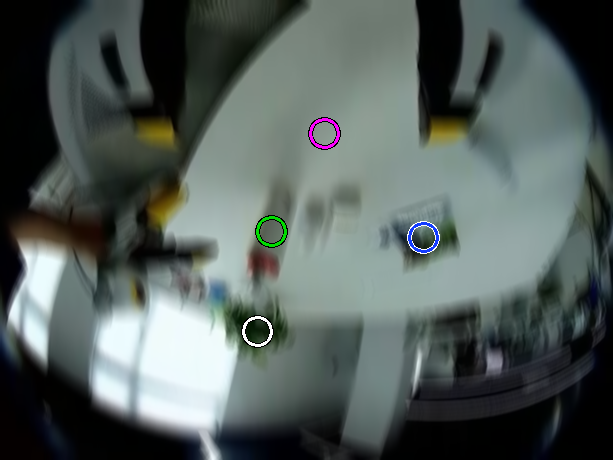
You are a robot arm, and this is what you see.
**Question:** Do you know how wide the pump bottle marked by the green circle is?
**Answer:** 0.042 meters.

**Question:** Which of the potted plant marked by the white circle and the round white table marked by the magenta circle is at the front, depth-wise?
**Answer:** The round white table.

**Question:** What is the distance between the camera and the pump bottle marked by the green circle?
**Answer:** 0.266 meters.

